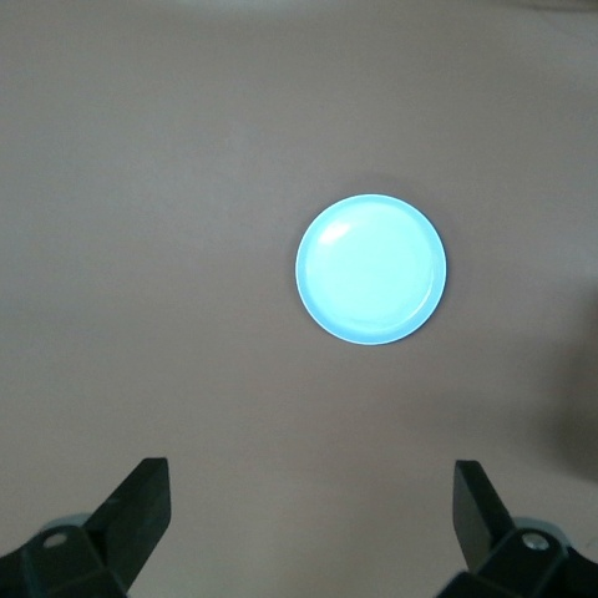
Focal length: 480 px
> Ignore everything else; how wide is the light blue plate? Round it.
About 19cm.
